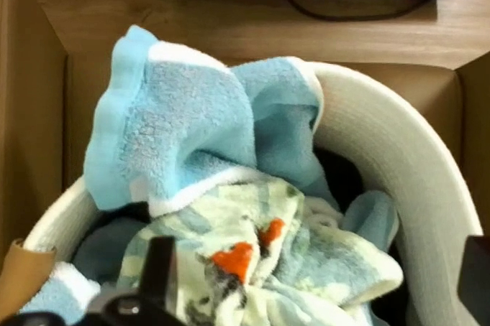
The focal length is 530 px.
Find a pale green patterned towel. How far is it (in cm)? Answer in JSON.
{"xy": [280, 271], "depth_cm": 37.5}
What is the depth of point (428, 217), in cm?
41.0
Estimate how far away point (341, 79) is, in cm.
36.9
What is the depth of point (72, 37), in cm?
112.0
